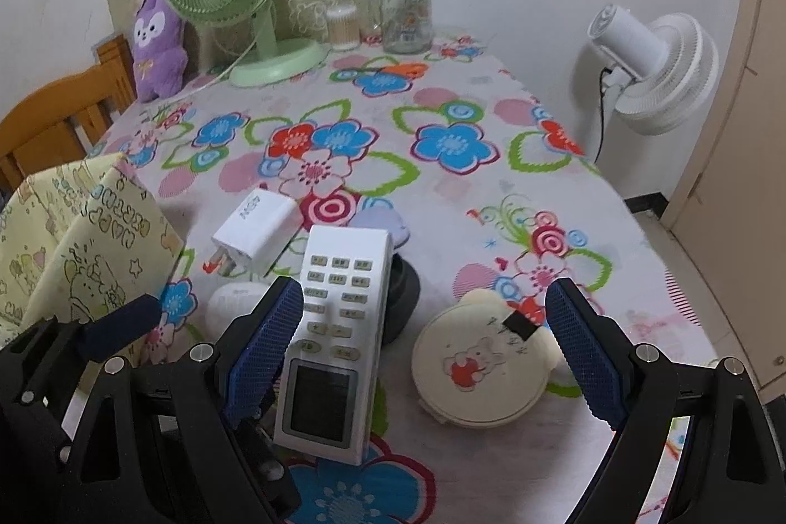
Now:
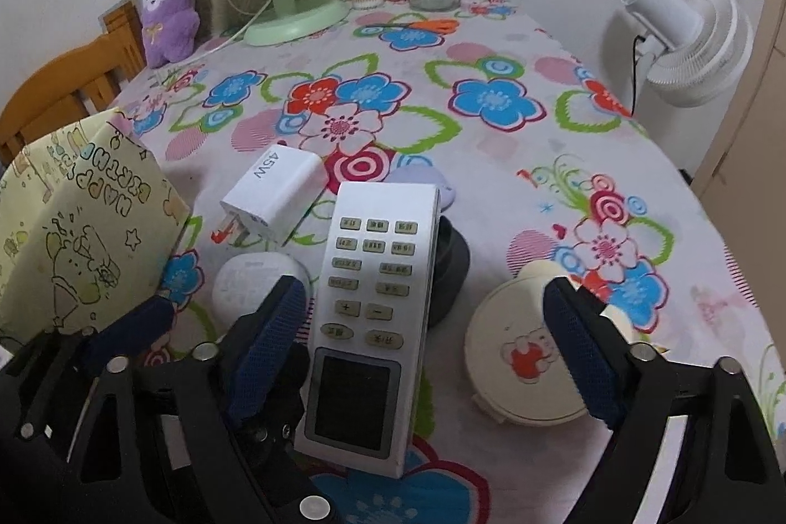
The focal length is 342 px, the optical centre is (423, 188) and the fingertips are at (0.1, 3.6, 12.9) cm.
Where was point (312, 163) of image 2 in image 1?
[289, 206]
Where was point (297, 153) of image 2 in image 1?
[276, 197]
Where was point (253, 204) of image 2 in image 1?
[239, 241]
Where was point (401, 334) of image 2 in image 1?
[358, 349]
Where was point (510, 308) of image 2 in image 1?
[451, 329]
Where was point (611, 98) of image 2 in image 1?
[564, 137]
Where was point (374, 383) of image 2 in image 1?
[337, 388]
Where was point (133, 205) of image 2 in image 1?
[136, 239]
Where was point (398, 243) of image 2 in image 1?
[356, 277]
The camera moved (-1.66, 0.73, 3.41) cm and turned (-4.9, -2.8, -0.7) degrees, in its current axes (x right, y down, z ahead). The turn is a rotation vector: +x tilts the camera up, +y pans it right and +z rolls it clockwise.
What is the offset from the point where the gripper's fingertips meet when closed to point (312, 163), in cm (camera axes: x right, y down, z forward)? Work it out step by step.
In image 1: (289, 206)
Lens distortion: too large to triangulate
Depth ≈ 20.0 cm
Right of the camera ≈ -6.7 cm
Down from the camera ≈ -1.6 cm
Offset = (right, down, depth) - fingertips = (-6.7, -1.6, 20.0) - (0.1, 3.6, 12.9) = (-6.8, -5.2, 7.1) cm
Would the fingertips close on that exact spot? no
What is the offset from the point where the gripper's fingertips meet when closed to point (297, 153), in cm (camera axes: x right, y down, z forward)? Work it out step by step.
In image 1: (276, 197)
Lens distortion: too large to triangulate
Depth ≈ 20.4 cm
Right of the camera ≈ -7.9 cm
Down from the camera ≈ -2.2 cm
Offset = (right, down, depth) - fingertips = (-7.9, -2.2, 20.4) - (0.1, 3.6, 12.9) = (-8.0, -5.8, 7.5) cm
Would the fingertips close on that exact spot? no
